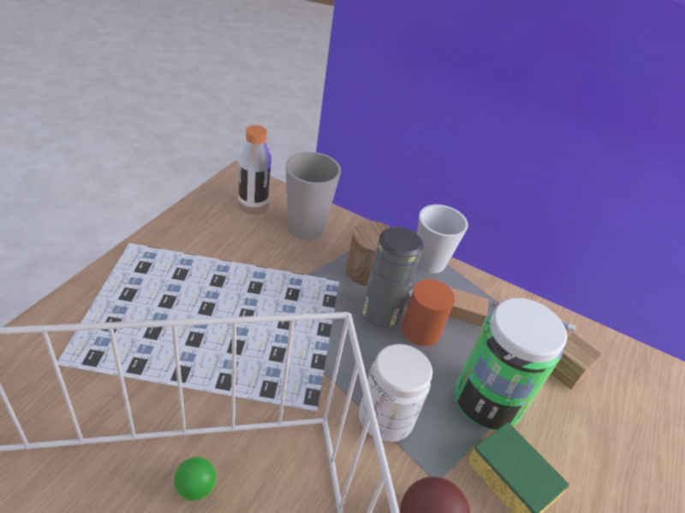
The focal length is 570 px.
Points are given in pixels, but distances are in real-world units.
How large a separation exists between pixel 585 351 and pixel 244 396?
418mm

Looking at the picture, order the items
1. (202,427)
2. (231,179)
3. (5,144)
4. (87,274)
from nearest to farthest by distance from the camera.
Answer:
(202,427) → (87,274) → (231,179) → (5,144)

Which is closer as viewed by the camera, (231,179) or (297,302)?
(297,302)

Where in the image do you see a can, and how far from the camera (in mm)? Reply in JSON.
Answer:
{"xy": [391, 275], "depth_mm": 673}

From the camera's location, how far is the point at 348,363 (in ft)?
2.27

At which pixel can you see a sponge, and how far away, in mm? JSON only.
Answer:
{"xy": [516, 471], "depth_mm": 582}

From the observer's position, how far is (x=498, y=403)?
610 millimetres

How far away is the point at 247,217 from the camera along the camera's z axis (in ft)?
2.84

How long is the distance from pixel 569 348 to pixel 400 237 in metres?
0.26

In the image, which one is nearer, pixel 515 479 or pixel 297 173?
pixel 515 479

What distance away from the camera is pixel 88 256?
1621 mm

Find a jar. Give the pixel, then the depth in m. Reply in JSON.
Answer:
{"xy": [509, 362], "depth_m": 0.569}

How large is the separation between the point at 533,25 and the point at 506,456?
694 mm

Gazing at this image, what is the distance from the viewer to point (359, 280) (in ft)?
2.58

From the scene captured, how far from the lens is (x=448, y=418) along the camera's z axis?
0.65m

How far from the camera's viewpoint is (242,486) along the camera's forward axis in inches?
22.27

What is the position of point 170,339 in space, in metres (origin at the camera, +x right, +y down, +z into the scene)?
(-0.206, 0.099, 0.681)

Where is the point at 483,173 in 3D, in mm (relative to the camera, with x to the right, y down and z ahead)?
(279, -164, 1125)

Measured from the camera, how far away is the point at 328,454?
59.8 centimetres

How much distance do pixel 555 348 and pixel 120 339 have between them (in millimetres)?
486
